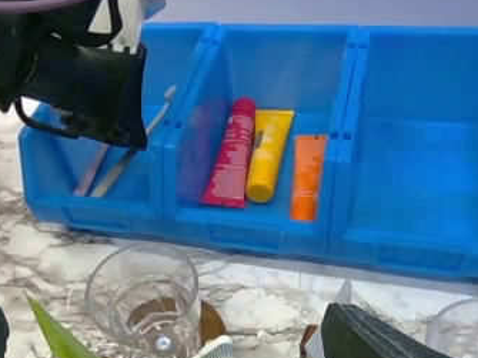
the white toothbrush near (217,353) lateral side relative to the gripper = Right
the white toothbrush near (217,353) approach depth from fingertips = 7.7 cm
